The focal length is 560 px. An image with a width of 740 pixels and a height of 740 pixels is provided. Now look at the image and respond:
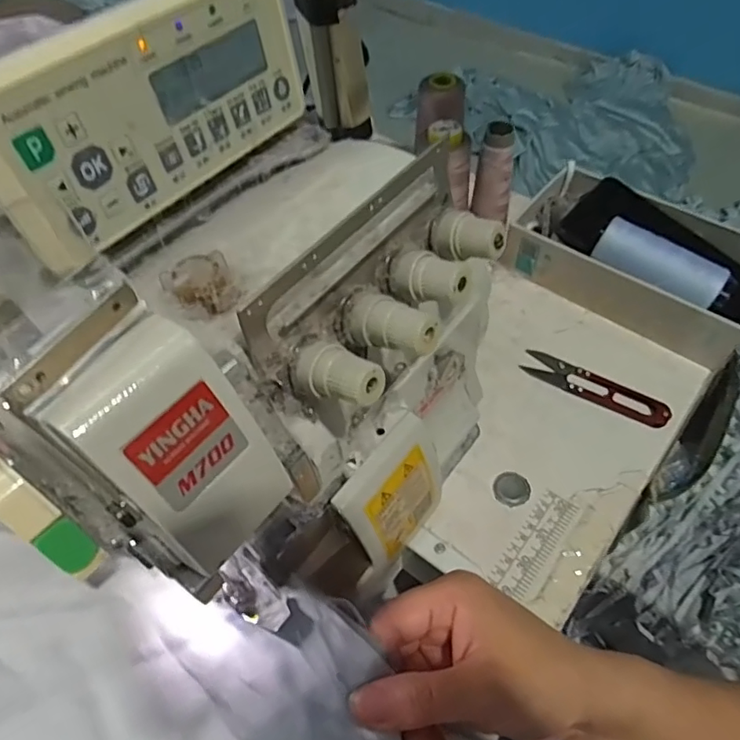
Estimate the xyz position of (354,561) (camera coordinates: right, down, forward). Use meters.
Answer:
(-0.009, 0.108, 0.310)

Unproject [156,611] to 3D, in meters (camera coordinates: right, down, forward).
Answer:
(-0.095, 0.108, 0.246)

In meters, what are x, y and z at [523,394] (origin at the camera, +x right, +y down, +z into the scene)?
(0.125, 0.021, 0.454)

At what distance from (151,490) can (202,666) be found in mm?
109

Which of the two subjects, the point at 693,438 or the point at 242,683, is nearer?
the point at 242,683

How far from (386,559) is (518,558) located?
0.104 m

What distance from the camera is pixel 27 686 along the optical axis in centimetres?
20.7

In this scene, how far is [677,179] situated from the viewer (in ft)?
5.918

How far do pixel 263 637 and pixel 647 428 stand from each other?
1.071 ft

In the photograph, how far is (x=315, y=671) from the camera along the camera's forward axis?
23.9 cm

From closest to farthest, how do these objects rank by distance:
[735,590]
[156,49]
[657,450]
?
[156,49]
[657,450]
[735,590]

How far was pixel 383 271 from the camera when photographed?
0.257 m

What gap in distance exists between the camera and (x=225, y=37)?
0.827 ft

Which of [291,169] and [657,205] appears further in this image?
[657,205]

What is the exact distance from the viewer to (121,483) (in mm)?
169

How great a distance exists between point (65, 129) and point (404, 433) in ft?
0.672

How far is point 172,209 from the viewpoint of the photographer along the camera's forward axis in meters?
0.261

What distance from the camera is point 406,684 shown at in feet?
0.770

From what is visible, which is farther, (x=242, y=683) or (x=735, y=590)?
(x=735, y=590)

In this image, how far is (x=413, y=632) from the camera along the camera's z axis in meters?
0.257

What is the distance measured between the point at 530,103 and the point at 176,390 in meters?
2.139

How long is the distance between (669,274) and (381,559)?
320 millimetres

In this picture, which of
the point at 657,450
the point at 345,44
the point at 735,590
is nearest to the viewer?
the point at 657,450
